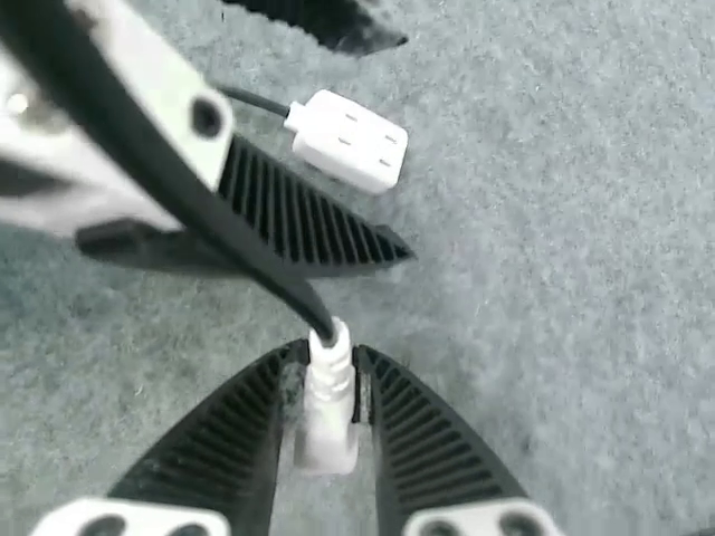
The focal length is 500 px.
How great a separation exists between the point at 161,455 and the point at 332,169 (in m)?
0.169

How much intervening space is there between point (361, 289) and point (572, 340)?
120mm

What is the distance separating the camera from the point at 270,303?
8.99 inches

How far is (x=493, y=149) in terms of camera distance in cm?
26.8

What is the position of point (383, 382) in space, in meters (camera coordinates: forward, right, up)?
(0.115, 0.004, -0.026)

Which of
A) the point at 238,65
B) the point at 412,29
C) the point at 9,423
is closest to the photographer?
the point at 9,423

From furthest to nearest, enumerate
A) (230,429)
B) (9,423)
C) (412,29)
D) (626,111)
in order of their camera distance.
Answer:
1. (626,111)
2. (412,29)
3. (9,423)
4. (230,429)

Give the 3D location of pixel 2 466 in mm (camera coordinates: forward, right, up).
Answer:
(192, -140, -76)

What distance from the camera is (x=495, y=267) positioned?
0.858 ft

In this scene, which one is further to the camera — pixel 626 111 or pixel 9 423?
pixel 626 111

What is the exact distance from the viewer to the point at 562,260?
0.899 feet

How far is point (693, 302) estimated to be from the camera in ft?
0.976

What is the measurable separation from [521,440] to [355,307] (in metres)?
0.110

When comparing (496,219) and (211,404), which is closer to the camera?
(211,404)

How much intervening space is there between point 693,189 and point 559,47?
119 millimetres

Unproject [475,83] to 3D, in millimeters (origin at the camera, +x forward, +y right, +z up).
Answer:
(269, 57, 99)

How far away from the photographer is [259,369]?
0.112 m

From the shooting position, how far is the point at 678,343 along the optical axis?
291 mm

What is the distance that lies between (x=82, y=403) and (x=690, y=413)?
313mm

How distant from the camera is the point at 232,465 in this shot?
86 mm

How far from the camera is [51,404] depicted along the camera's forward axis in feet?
0.654

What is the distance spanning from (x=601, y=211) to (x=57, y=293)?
27.2 cm
